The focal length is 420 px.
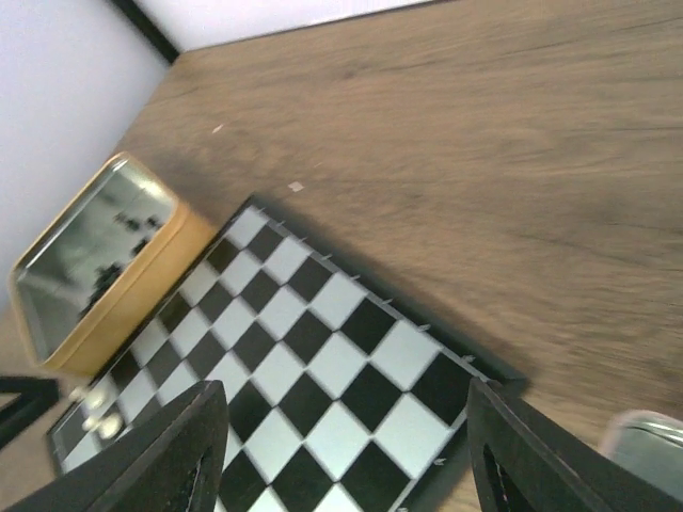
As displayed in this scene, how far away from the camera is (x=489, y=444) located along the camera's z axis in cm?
8.6

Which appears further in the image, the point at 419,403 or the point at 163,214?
the point at 163,214

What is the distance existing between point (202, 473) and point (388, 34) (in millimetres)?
461

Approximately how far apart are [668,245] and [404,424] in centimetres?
17.5

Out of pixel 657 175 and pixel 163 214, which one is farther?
pixel 163 214

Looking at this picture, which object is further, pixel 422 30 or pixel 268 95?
pixel 268 95

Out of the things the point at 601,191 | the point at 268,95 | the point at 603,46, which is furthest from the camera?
the point at 268,95

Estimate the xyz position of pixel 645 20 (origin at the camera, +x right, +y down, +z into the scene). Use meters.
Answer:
(0.225, -0.173, 0.304)

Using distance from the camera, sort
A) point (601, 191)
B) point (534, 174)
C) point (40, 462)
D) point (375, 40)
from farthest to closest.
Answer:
point (375, 40)
point (40, 462)
point (534, 174)
point (601, 191)

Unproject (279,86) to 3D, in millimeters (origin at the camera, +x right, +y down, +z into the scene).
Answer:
(-71, -199, 489)

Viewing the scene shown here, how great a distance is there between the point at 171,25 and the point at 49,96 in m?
0.220

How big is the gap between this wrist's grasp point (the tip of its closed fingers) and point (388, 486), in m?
0.153

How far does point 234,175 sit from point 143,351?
19.9cm

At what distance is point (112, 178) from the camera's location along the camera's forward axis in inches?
18.83

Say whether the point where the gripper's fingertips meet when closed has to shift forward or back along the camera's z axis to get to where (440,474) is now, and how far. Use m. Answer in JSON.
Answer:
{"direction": "forward", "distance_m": 0.115}

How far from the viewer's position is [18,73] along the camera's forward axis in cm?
56.7

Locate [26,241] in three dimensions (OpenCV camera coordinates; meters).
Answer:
(-0.457, -0.021, 0.600)

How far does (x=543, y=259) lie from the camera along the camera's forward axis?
0.254 metres

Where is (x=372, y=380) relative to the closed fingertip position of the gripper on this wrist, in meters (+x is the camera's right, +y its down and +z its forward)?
(0.018, 0.040, 0.154)

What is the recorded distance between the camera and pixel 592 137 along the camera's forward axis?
0.278m

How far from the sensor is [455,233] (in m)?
0.291

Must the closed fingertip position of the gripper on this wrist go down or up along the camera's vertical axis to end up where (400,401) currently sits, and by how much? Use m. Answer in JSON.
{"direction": "down", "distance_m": 0.048}

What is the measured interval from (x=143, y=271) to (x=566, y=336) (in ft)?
1.059

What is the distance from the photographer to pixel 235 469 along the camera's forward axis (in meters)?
0.261

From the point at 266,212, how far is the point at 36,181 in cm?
45.1

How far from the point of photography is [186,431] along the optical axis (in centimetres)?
7.5

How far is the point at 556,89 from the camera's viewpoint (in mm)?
311
